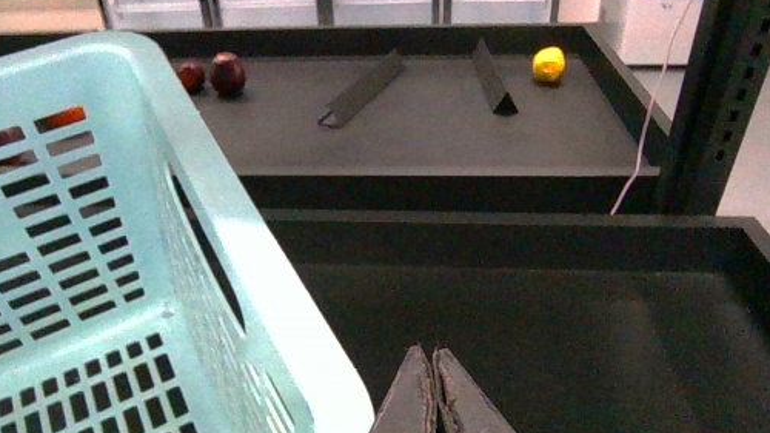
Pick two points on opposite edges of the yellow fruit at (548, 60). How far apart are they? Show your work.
Actual size ≈ 8.5 cm
Opposite edges: (548, 46), (548, 85)
Size in pixels = 85 - 46 = 39 px
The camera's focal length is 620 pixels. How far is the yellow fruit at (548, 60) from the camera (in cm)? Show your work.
Distance = focal length * actual size / size in pixels = 620 * 8.5 / 39 = 135.1 cm
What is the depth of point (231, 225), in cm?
22.4
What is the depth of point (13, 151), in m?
0.317
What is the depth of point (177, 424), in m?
0.376
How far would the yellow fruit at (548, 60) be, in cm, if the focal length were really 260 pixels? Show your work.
Distance = focal length * actual size / size in pixels = 260 * 8.5 / 39 = 56.7 cm
